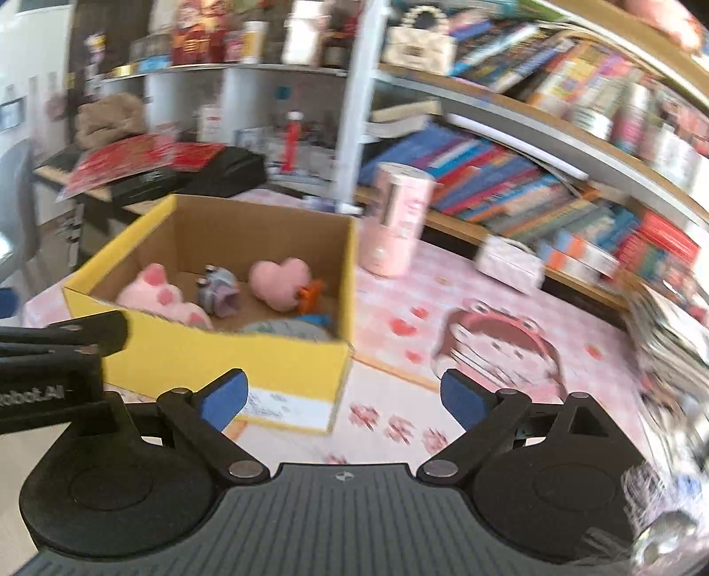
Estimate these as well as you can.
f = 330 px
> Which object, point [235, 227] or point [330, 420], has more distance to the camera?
Point [235, 227].
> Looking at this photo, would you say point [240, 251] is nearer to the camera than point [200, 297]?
No.
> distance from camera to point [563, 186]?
21.8 in.
